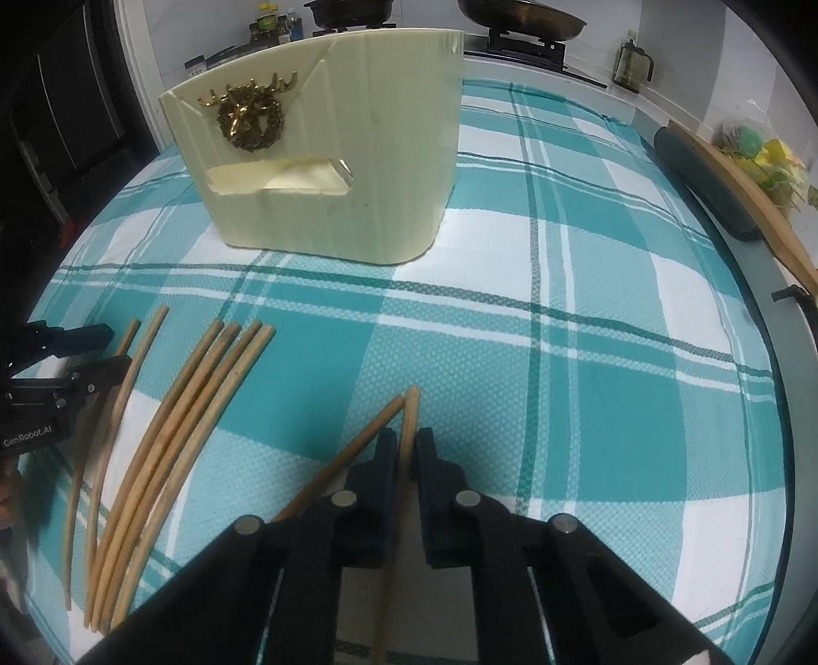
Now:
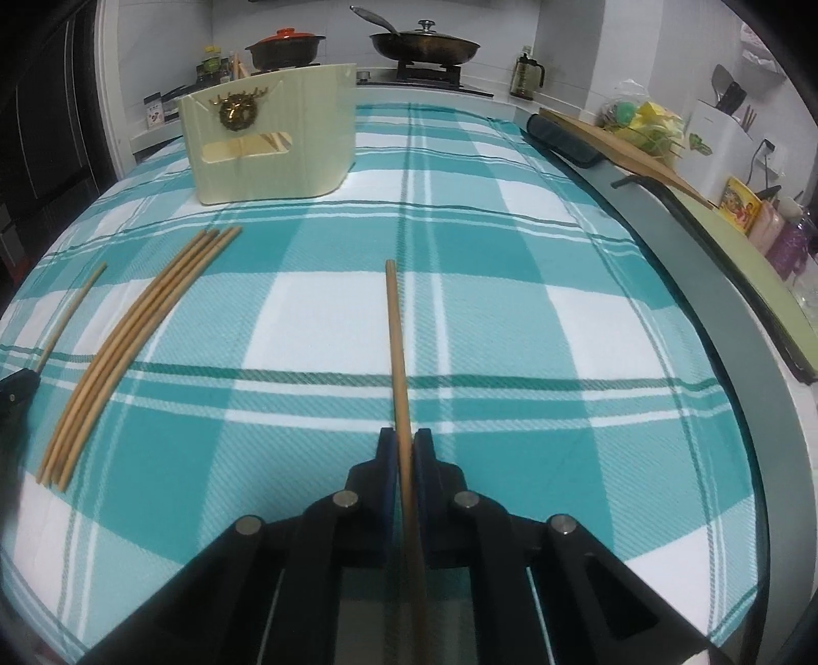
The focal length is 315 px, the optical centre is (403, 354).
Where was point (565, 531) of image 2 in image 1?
on the gripper
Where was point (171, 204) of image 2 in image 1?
[187, 231]
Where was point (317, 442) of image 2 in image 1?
out of view
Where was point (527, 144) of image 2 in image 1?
[654, 164]
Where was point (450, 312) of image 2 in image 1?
hidden
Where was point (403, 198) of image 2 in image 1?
[536, 292]
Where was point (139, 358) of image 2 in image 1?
[159, 550]
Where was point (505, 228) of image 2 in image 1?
[667, 375]
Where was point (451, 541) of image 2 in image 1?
on the gripper
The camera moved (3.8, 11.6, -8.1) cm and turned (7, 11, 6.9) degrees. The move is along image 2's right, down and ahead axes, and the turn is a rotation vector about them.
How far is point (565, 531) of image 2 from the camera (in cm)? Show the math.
In image 1: it moves with the camera, so can't triangulate
Depth by eye ≈ 5.9 cm
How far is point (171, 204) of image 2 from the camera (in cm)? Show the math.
In image 1: (187, 231)
Lens distortion: too large to triangulate
Depth by eye ≈ 25.7 cm
